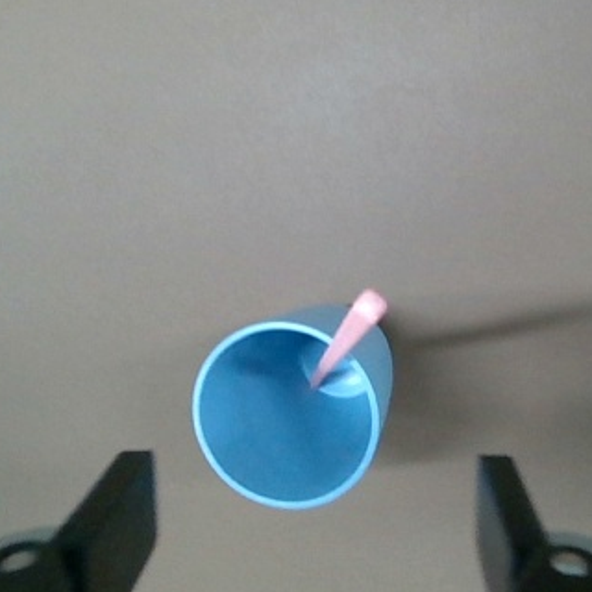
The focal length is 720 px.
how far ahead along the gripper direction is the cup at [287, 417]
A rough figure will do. In the gripper's forward direction, the gap from the tips to the cup at [287, 417] measures 19cm.
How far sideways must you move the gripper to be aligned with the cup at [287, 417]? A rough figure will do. The left/right displacement of the cup at [287, 417] relative to the tool tip is 3cm to the left.
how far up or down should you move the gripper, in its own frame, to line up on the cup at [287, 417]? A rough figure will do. In the gripper frame, the vertical correction needed to align with the cup at [287, 417] is 6cm down.
